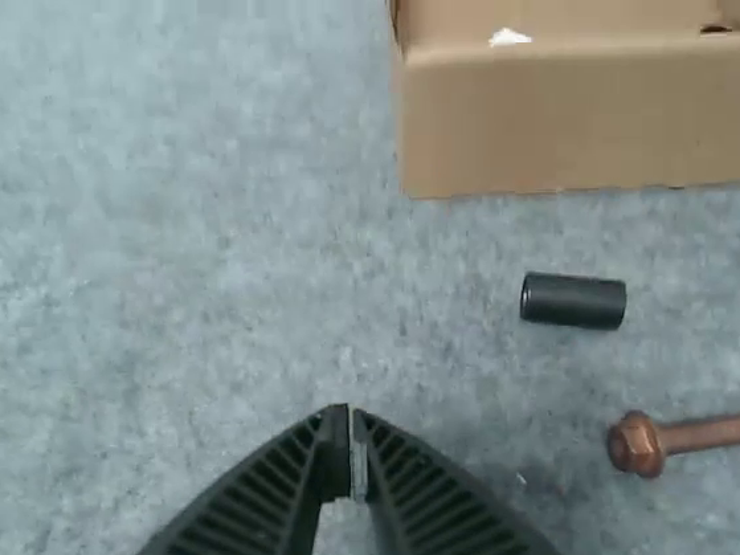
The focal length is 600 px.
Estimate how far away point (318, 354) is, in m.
0.219
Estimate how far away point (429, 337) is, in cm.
22.2
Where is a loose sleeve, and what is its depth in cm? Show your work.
Pixel: (572, 300)
Endpoints: (520, 295), (625, 307)
Size in the image = sqrt((625 - 520)**2 + (307 - 295)**2) = 106 px
Real size ~ 3.6 cm
Depth = focal length * real size / size in the image = 600 * 3.6 / 106 = 20.4 cm
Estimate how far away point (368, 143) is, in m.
0.285
